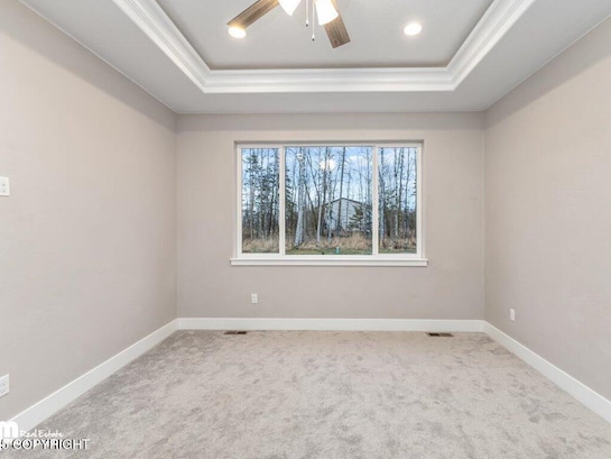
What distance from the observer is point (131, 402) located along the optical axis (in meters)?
2.18

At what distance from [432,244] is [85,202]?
3406mm

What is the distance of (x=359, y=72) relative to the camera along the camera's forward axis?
9.13 ft

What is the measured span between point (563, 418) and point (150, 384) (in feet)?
9.82

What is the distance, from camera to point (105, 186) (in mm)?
2564

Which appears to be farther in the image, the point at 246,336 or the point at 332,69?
the point at 246,336

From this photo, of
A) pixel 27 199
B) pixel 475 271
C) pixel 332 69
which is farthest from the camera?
pixel 475 271

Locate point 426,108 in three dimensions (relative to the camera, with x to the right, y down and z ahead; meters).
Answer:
(1.42, -1.40, 3.23)

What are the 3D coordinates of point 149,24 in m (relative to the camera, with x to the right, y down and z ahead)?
(-1.10, -1.46, 2.12)

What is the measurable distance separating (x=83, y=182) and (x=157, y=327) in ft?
5.57

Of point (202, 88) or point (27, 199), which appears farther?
point (202, 88)

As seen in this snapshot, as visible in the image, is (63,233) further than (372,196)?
No

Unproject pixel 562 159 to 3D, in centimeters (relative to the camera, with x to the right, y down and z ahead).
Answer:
(205, -55, 213)

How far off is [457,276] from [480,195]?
3.28 feet

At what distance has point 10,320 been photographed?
1.85 metres

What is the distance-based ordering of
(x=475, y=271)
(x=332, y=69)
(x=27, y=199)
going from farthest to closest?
(x=475, y=271) → (x=332, y=69) → (x=27, y=199)

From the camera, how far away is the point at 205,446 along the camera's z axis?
1723mm

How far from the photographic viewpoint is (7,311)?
1.83 metres

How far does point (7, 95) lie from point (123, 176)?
995 millimetres

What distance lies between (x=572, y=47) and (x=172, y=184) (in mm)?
3967

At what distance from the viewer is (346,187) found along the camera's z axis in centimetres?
367

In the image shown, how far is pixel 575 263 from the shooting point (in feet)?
6.62

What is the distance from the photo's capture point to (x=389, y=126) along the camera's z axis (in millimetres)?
3384
